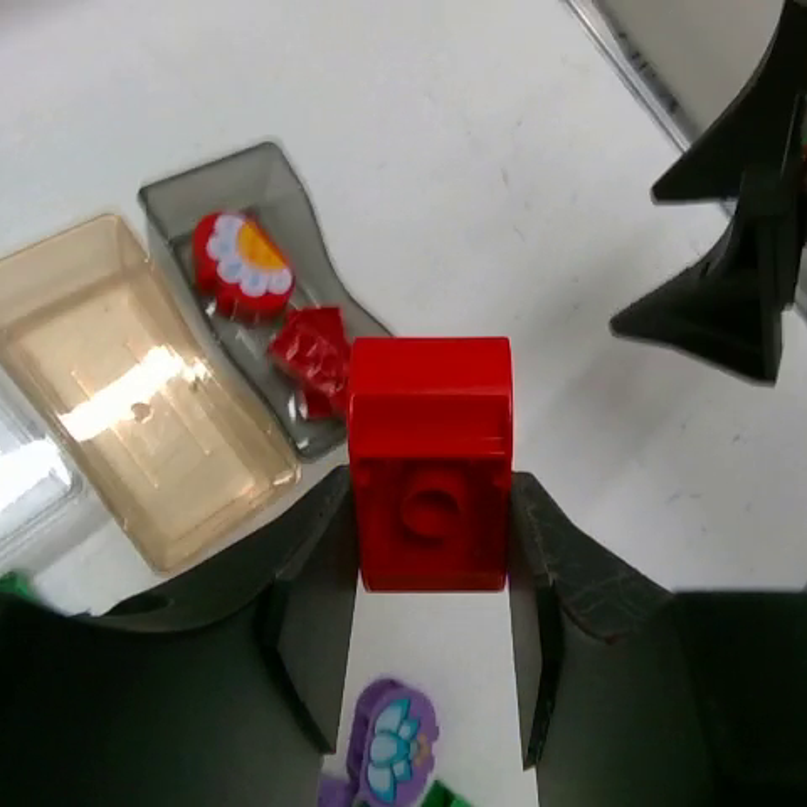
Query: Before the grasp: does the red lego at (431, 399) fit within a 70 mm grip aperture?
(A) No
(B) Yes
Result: (B)
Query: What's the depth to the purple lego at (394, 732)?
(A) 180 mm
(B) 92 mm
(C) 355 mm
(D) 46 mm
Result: (C)
